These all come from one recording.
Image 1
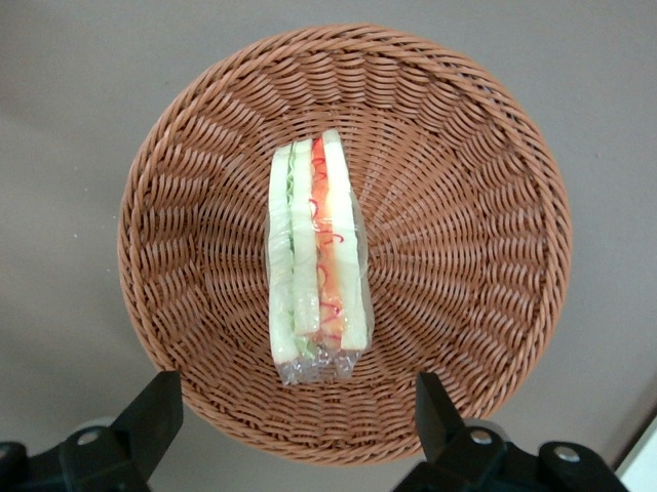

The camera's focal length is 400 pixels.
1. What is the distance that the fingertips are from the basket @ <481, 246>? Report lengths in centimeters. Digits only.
18.8
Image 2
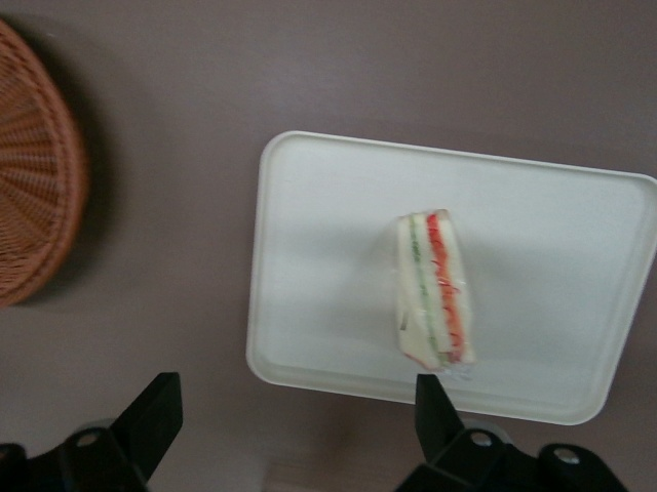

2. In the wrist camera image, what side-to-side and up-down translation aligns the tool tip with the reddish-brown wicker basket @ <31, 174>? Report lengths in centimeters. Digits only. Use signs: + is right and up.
[-28.1, 8.9]
